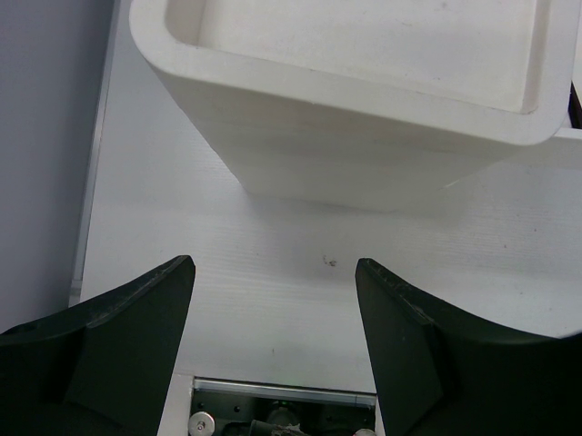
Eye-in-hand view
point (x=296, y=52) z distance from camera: 170 mm.
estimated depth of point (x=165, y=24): 139 mm.
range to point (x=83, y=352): 69 mm.
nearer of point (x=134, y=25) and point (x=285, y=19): Point (x=134, y=25).
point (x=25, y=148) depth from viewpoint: 349 mm.
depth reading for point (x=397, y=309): 96 mm.
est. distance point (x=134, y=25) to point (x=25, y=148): 291 mm.
